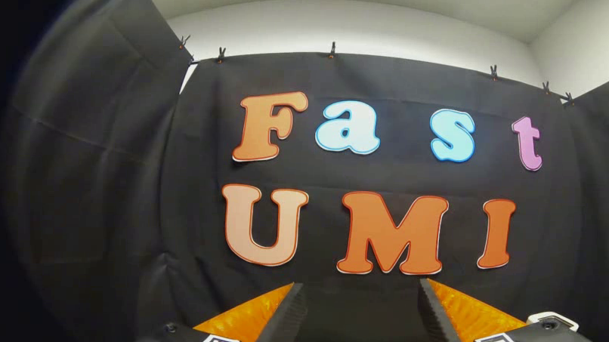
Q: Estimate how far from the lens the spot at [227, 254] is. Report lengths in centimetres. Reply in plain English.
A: The distance from the camera to the spot at [227, 254] is 80.1 centimetres.
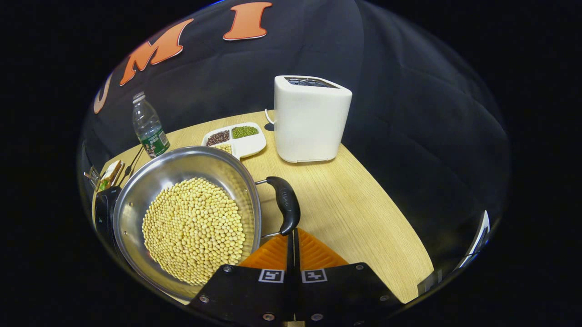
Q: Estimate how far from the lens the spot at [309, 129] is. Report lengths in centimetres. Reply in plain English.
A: The distance from the camera to the spot at [309, 129] is 21.6 centimetres.
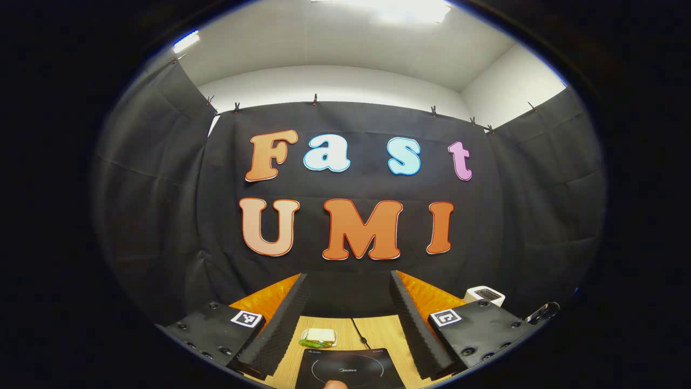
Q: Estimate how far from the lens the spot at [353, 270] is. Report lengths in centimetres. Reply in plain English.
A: The distance from the camera to the spot at [353, 270] is 73.0 centimetres.
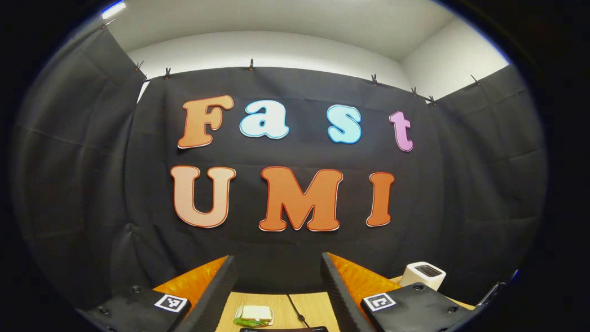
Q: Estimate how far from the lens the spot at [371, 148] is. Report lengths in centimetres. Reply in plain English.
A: The distance from the camera to the spot at [371, 148] is 86.1 centimetres.
